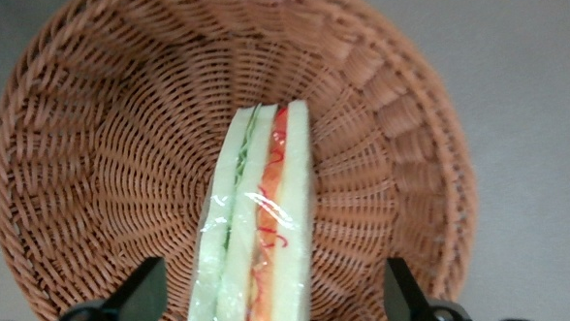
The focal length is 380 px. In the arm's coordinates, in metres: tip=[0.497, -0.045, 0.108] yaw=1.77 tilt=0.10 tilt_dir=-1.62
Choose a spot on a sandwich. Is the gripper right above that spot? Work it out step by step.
Sandwich: pixel (255, 238)
Spot straight below the gripper: (288, 255)
Gap right in the picture: about -0.016 m
Gap up in the picture: about 0.007 m
Picture right, in the arm's axes = (cos(yaw), sin(yaw)) = (cos(1.77), sin(1.77)) = (-0.198, 0.980)
Picture up, in the arm's axes = (-sin(yaw), cos(yaw)) = (-0.980, -0.198)
Move = gap right * picture right + gap up * picture up = -0.016 * (-0.198, 0.980) + 0.007 * (-0.980, -0.198) = (-0.004, -0.017) m
Target = tip + move = (0.497, -0.045) + (-0.004, -0.017) = (0.493, -0.062) m
Length of the move = sqrt((-0.004)^2 + (-0.017)^2) = 0.017 m
Lined up (within 0.02 m)? 0.017 < 0.02, so yes
